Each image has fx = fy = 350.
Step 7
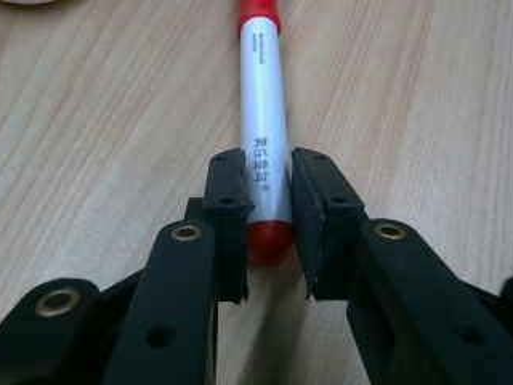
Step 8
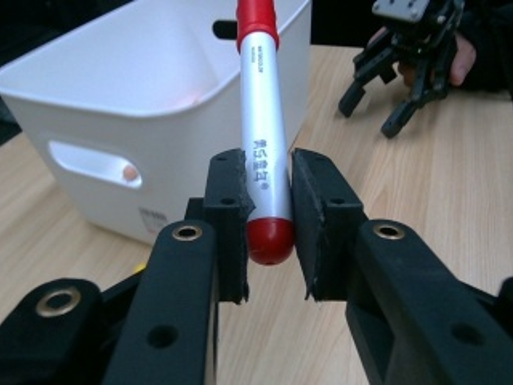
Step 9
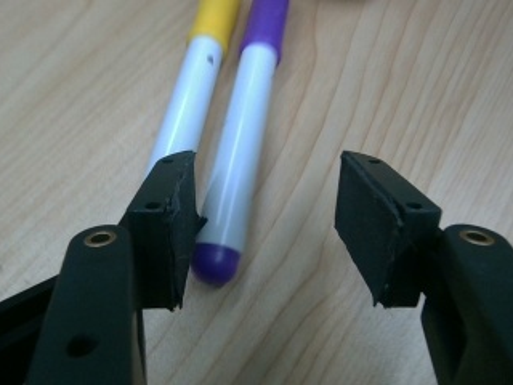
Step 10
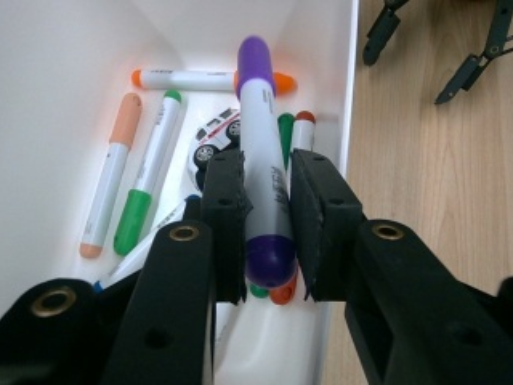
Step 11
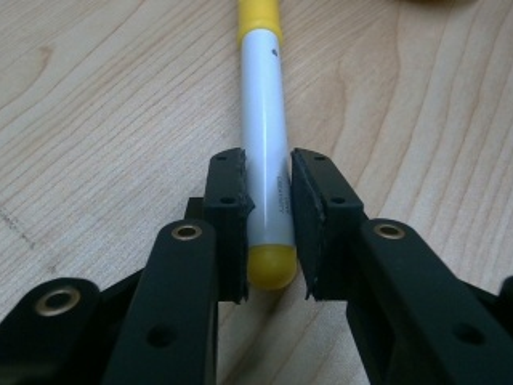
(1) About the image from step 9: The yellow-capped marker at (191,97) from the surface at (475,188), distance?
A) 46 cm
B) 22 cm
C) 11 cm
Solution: C
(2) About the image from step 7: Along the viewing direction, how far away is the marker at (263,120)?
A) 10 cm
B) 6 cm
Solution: A
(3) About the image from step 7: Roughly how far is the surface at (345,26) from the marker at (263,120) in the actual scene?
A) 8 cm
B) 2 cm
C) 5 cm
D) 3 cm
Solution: A
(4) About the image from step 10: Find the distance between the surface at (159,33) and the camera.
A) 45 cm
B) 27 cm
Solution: B
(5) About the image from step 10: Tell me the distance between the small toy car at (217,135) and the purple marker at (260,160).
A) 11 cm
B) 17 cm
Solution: A
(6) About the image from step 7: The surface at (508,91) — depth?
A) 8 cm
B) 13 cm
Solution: B
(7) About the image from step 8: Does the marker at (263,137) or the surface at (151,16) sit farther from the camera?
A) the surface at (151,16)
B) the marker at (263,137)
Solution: A
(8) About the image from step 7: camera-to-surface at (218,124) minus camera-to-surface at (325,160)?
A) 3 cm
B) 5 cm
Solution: A
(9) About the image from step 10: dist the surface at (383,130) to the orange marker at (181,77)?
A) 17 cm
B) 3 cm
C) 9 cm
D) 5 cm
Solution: A
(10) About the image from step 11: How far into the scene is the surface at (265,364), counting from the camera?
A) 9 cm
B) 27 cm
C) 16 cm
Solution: A
